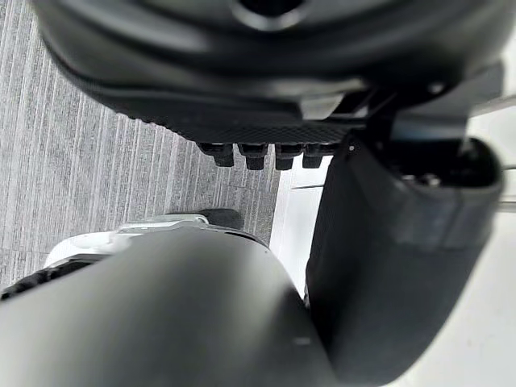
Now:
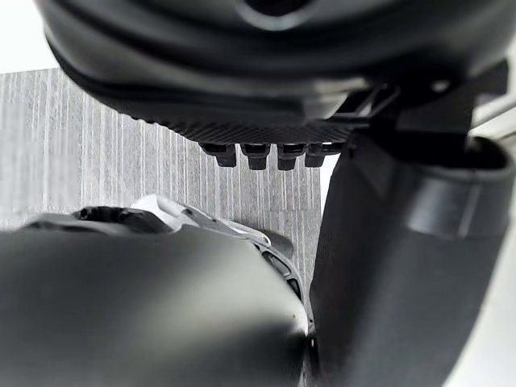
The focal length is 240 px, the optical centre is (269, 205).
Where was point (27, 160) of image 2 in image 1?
out of view
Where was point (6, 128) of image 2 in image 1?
out of view
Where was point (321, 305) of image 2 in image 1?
on the gripper
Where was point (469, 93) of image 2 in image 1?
on the gripper
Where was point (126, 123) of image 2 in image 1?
hidden
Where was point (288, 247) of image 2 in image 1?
[240, 223]
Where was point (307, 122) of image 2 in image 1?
on the gripper
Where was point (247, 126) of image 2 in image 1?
on the gripper
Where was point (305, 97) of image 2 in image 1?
on the gripper
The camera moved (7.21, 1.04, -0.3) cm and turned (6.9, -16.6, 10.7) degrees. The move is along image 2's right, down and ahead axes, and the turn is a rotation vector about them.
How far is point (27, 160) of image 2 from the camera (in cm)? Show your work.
Same point in image 1: out of view, so can't triangulate
Depth by eye ≈ 68.5 cm
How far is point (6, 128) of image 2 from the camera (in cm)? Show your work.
Same point in image 1: out of view, so can't triangulate
Depth by eye ≈ 70.5 cm
